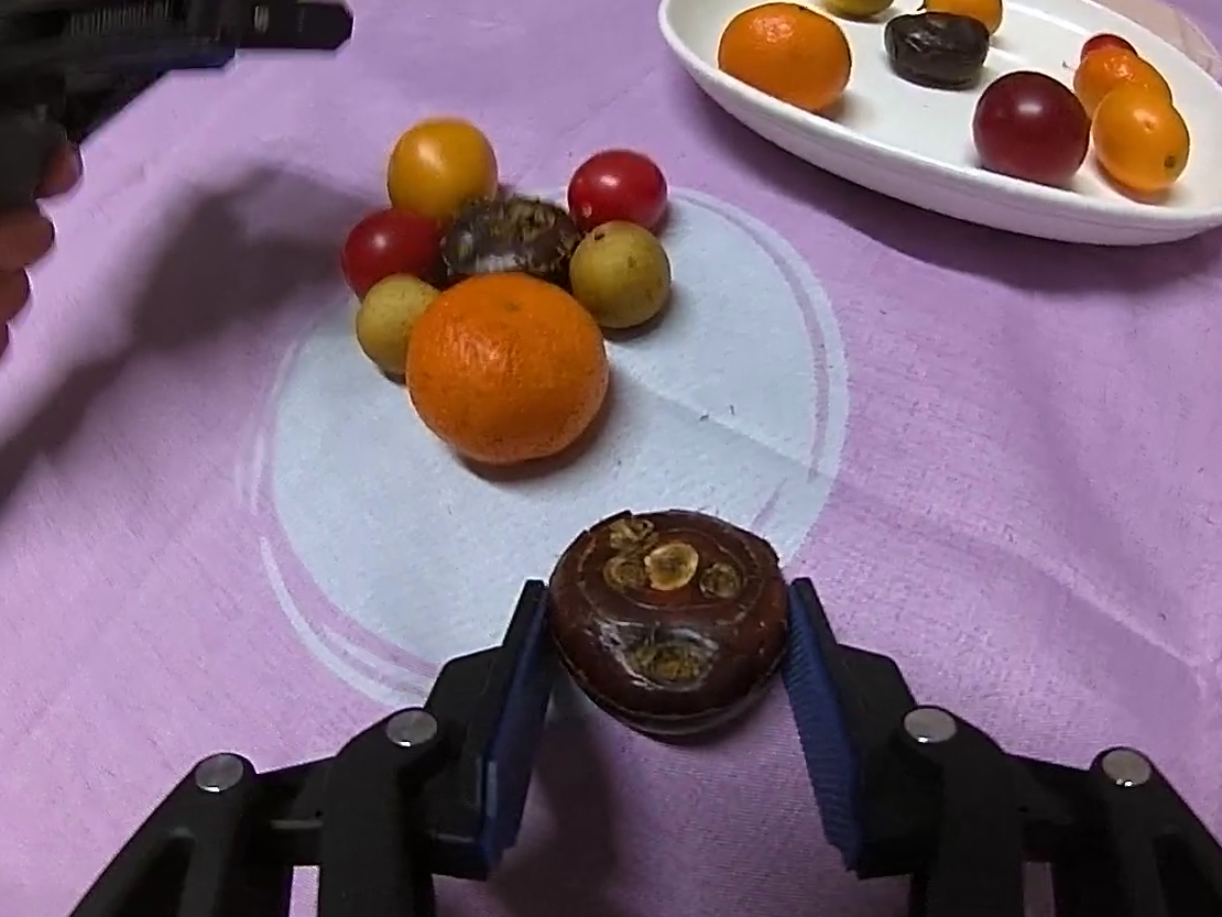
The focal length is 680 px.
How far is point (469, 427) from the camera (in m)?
0.133
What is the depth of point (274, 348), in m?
0.180
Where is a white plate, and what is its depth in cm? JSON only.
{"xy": [862, 142], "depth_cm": 15.9}
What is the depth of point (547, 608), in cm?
11.4
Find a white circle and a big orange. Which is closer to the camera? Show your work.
White circle: pixel (728, 401), depth ≈ 15.7 cm
Big orange: pixel (508, 361), depth ≈ 13.0 cm
Depths: 13.0 < 15.7
Closer: big orange
